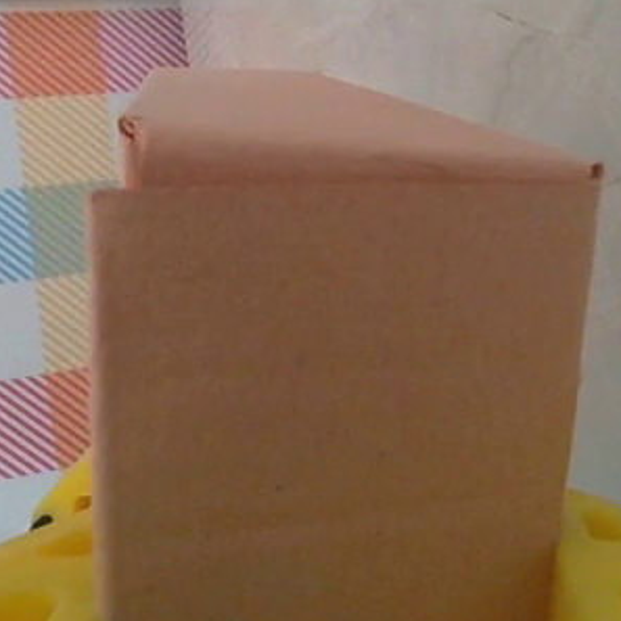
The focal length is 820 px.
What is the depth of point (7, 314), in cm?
75.2
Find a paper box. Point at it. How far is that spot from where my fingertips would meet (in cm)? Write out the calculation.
Where the fingertips would meet: at (329, 540), depth ≈ 9.3 cm
Paper box: at (341, 270), depth ≈ 6.2 cm
Ahead = object depth - fingertip depth = 6.2 - 9.3 = -3.1 cm
Right of the fingertips ≈ 0.0 cm
Down from the fingertips ≈ -3.2 cm
Straight-line distance = sqrt(ahead^2 + right^2 + down^2) = sqrt((-3.1)^2 + 0.0^2 + (-3.2)^2) = 4.5 cm
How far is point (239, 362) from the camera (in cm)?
6.3
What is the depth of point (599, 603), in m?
0.067
